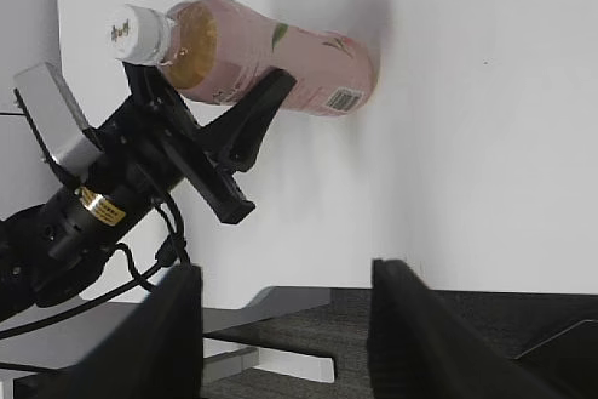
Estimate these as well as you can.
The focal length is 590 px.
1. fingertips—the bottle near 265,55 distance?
27 cm
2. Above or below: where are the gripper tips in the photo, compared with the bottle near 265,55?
below
